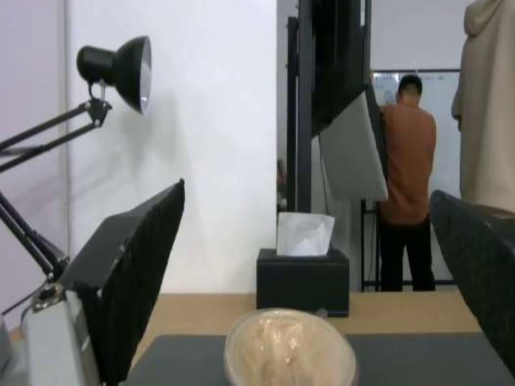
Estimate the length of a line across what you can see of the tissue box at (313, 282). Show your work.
True size ≈ 19.7 cm
Opposite edges: (256, 282), (349, 282)
Size in the image = 349 - 256 = 93 px
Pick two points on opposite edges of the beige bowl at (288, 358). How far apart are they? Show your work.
True size ≈ 15.0 cm
Opposite edges: (224, 358), (355, 358)
Size in the image = 355 - 224 = 131 px
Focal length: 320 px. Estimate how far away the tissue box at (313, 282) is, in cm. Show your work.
Depth = focal length · true size / size in the image = 320 · 19.7 / 93 = 67.8 cm
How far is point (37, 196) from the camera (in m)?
0.777
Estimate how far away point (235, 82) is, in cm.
83.6
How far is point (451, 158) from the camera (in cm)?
302.0
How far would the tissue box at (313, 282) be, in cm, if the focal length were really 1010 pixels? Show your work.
Depth = focal length · true size / size in the image = 1010 · 19.7 / 93 = 213.9 cm
